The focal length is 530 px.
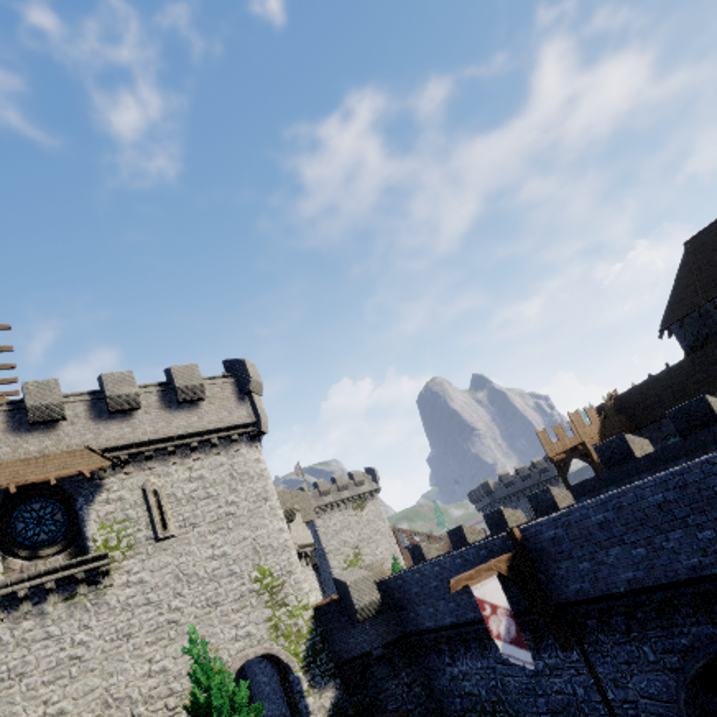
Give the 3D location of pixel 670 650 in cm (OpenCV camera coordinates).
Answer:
(860, 811, 1360)

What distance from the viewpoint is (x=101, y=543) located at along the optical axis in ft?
67.6

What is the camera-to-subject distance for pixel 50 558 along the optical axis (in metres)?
20.2

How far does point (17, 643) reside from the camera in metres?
17.8

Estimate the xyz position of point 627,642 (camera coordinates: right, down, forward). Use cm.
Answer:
(795, 844, 1461)

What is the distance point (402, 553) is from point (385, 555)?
17.9ft

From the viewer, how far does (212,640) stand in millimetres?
20497

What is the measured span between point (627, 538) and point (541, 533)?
2.87 meters

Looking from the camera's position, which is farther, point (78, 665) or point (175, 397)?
point (175, 397)

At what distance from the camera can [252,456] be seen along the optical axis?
25.6 metres

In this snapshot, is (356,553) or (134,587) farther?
(356,553)

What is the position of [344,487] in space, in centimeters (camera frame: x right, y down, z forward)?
(-169, 1608, 6264)

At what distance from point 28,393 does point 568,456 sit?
3214cm

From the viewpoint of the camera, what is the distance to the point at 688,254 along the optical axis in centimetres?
4069

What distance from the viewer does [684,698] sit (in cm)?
1310

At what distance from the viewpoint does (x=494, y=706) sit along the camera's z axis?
19.2 m

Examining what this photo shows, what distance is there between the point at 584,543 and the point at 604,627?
8.95 ft

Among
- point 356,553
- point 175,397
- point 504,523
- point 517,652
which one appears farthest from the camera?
point 356,553

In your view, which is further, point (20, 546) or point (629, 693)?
point (20, 546)

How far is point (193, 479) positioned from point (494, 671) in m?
15.1

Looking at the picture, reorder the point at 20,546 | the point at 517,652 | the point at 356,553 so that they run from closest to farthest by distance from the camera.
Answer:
the point at 517,652 < the point at 20,546 < the point at 356,553

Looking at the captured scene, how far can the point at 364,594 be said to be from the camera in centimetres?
2251

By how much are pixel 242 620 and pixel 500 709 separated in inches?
435
